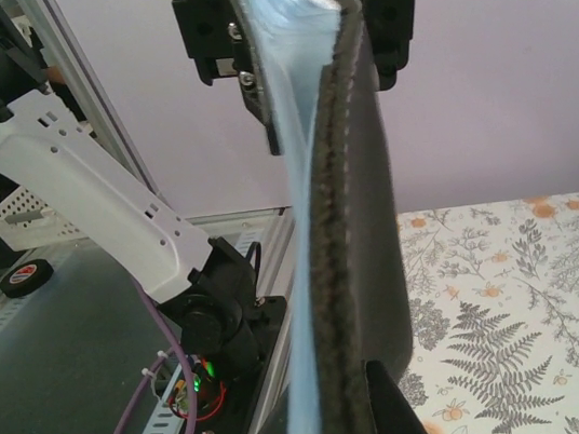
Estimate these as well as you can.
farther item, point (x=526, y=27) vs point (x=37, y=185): point (x=526, y=27)
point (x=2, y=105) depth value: 35.2 centimetres
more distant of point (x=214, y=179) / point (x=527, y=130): point (x=214, y=179)
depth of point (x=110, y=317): 67.7 centimetres
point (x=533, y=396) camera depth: 38.7 centimetres
